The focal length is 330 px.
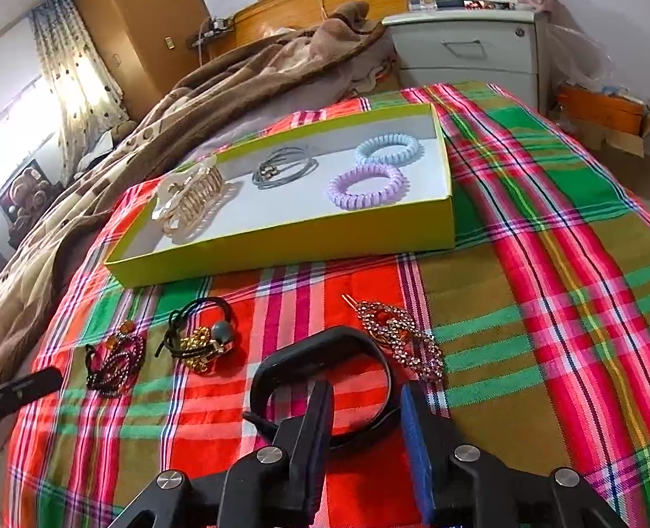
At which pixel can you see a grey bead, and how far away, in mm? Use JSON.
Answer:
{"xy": [222, 332], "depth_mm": 174}

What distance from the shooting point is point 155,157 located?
0.592 meters

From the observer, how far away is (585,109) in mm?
691

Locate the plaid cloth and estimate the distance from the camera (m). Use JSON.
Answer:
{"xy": [582, 324], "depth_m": 0.115}

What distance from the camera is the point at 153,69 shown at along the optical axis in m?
1.575

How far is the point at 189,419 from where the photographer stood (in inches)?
5.94

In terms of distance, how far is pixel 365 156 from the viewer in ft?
0.863

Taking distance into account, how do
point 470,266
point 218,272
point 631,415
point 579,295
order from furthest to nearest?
point 218,272 → point 470,266 → point 579,295 → point 631,415

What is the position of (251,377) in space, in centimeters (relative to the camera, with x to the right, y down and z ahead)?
(-3.8, 5.6, 15.8)

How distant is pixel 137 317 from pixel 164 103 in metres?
1.350

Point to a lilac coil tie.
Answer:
[366, 186]

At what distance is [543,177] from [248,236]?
0.648 feet

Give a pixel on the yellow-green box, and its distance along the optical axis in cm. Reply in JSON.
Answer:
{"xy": [280, 240], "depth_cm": 18.7}

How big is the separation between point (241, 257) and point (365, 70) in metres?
0.823

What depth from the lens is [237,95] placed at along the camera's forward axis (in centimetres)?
66.7

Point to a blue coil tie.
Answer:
(387,148)

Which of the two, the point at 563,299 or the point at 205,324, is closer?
the point at 563,299

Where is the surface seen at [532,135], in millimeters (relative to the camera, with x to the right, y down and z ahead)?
(168, -115, 225)

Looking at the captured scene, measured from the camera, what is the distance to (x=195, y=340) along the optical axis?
0.606ft

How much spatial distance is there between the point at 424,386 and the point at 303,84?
0.715m

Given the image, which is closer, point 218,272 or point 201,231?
point 218,272

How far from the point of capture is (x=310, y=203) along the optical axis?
9.60 inches
